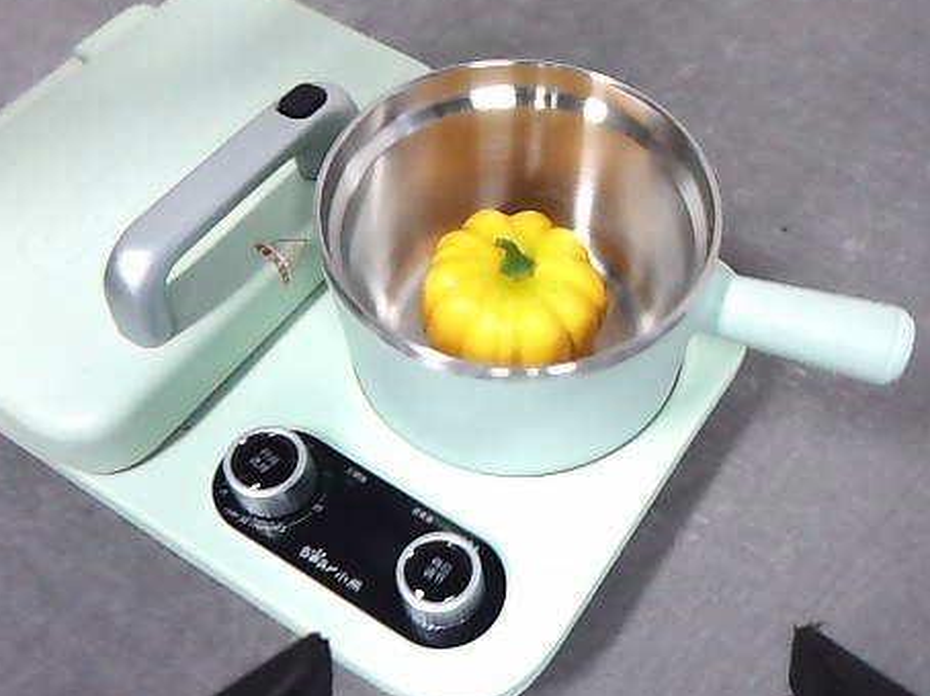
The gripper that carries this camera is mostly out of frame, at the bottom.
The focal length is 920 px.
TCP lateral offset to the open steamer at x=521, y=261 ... Left by 0.6 inches
